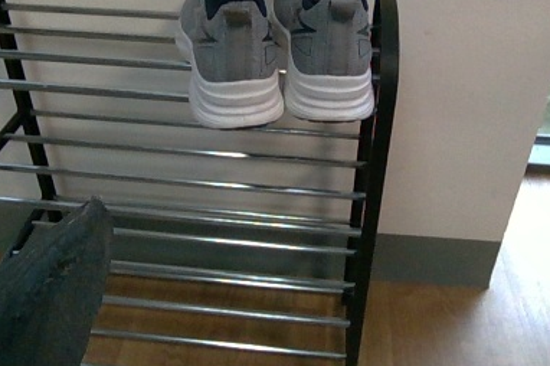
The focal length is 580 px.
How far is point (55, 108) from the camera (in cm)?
79.5
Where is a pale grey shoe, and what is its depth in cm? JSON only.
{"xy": [320, 18], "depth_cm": 46.8}
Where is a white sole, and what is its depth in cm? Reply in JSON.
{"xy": [221, 104], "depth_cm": 49.9}
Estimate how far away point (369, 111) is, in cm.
50.9
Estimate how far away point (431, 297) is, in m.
0.961
